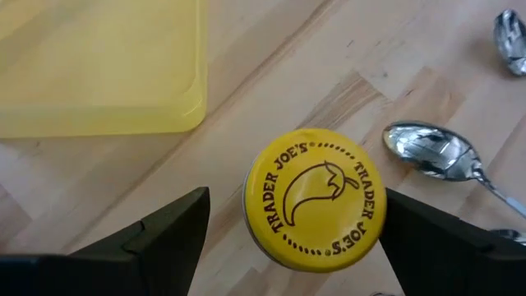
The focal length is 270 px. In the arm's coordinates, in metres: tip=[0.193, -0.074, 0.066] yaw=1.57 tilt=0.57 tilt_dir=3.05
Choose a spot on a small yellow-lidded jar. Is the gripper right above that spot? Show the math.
Small yellow-lidded jar: at (315, 202)
Where the gripper would land: (290, 197)
Gap right in the picture ≈ 0.004 m
Gap up in the picture ≈ -0.003 m
Picture right, in the arm's axes = (cos(yaw), sin(yaw)) = (cos(1.57), sin(1.57)) = (0.001, 1.000)
Picture up, in the arm's axes = (-sin(yaw), cos(yaw)) = (-1.000, 0.001)
Move = gap right × picture right + gap up × picture up = 0.004 × (0.001, 1.000) + (-0.003) × (-1.000, 0.001) = (0.003, 0.004) m
Target = tip + move = (0.193, -0.074) + (0.003, 0.004) = (0.196, -0.070) m
Distance to move = √(0.003² + 0.004²) = 0.005 m
Lined up (within 0.02 m)? 0.005 < 0.02, so yes
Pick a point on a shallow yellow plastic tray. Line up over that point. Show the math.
Shallow yellow plastic tray: at (103, 57)
Where the gripper would land: (290, 197)
Gap right in the picture ≈ -0.136 m
Gap up in the picture ≈ 0.115 m
Picture right, in the arm's axes = (cos(yaw), sin(yaw)) = (cos(1.57), sin(1.57)) = (0.001, 1.000)
Picture up, in the arm's axes = (-sin(yaw), cos(yaw)) = (-1.000, 0.001)
Move = gap right × picture right + gap up × picture up = -0.136 × (0.001, 1.000) + 0.115 × (-1.000, 0.001) = (-0.115, -0.136) m
Target = tip + move = (0.193, -0.074) + (-0.115, -0.136) = (0.078, -0.210) m
Distance to move = √((-0.115)² + (-0.136)²) = 0.178 m
Lined up already (within 0.02 m)? 0.178 ≥ 0.02, so no
